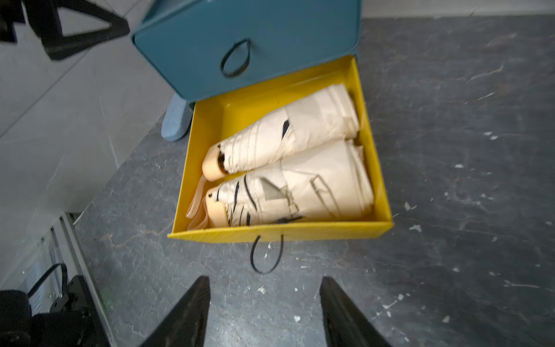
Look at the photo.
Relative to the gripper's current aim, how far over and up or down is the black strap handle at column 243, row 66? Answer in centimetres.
left 3 cm, then up 9 cm
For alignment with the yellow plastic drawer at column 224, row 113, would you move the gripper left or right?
left
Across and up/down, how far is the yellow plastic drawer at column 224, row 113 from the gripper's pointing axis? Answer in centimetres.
left 7 cm, then up 3 cm
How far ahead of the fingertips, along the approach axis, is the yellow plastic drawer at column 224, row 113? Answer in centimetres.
23 cm
